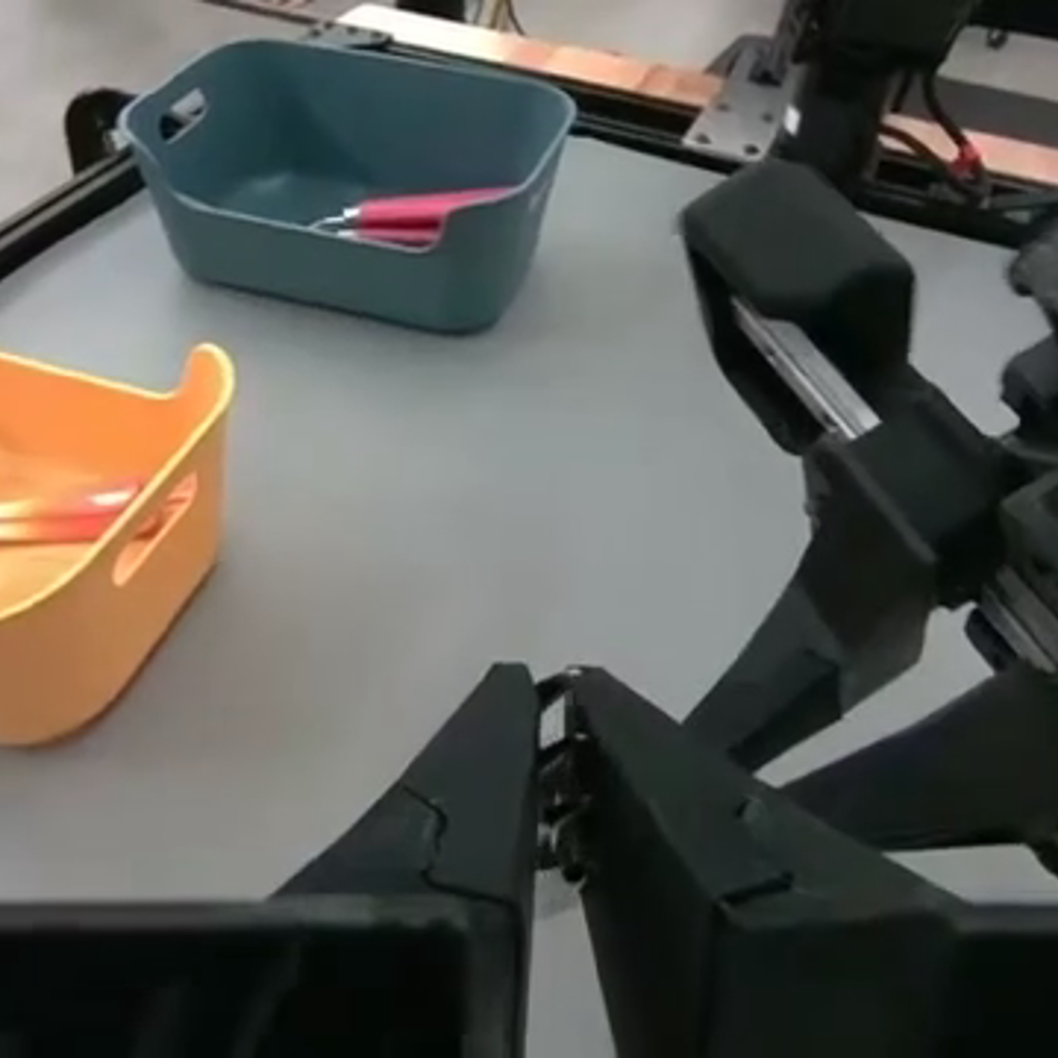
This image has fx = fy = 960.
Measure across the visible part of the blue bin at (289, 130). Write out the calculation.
True size ≈ 20.6 cm
Edges: (125, 128), (539, 218)
Size in the image = √((539 - 125)² + (218 - 128)²) = 424 px
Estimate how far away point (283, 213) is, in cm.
54.4
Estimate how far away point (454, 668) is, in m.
0.334
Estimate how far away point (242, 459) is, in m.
0.402
